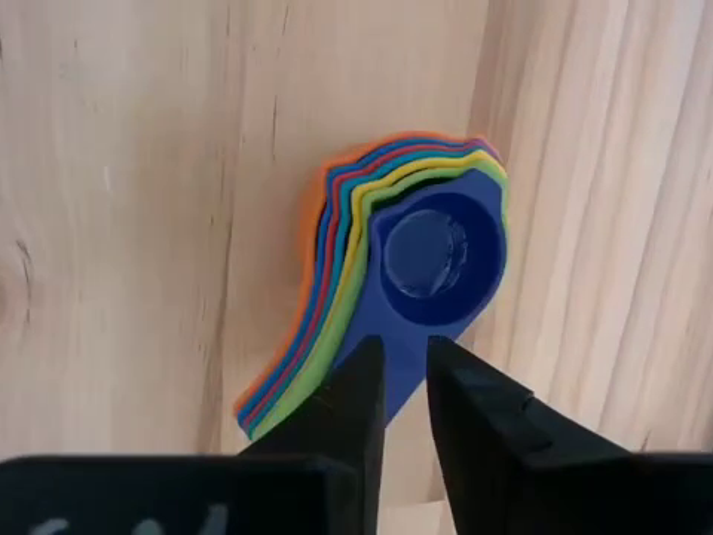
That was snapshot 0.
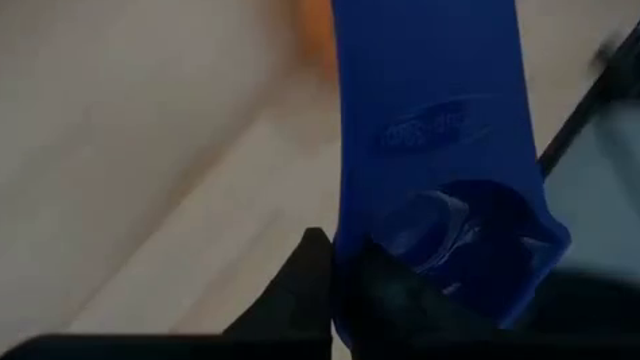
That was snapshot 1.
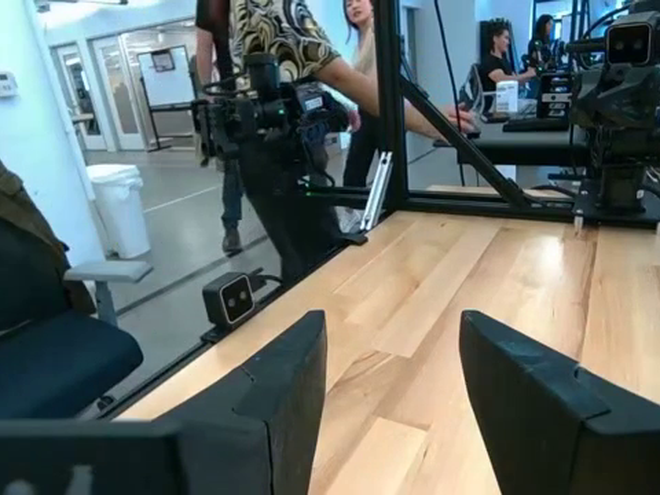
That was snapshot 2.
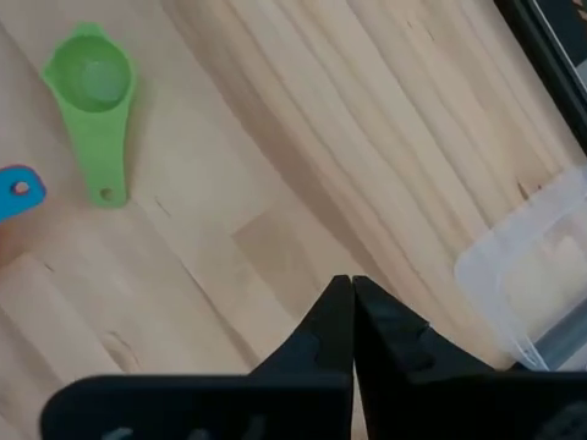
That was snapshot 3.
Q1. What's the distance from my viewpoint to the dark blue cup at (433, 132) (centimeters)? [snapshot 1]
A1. Roughly 9 cm.

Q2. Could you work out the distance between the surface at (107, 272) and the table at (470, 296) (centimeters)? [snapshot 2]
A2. About 116 cm apart.

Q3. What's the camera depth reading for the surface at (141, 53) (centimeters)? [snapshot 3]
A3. Roughly 34 cm.

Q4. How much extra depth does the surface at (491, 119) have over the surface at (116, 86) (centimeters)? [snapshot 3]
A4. 6 cm, approximately.

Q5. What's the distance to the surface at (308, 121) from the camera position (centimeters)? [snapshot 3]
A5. Somewhere near 36 cm.

